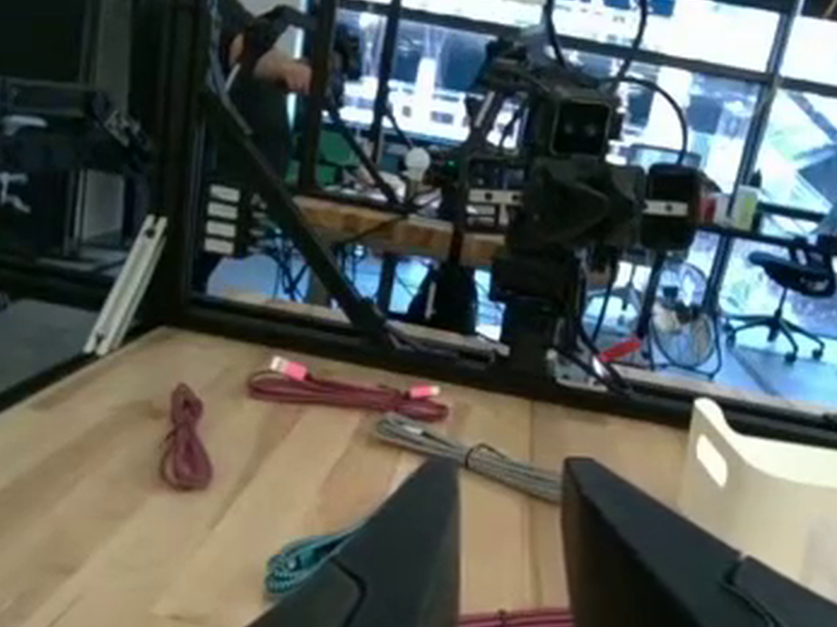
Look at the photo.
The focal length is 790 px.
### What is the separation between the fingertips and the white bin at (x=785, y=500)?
406 mm

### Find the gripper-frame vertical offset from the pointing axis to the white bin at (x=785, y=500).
down: 181 mm

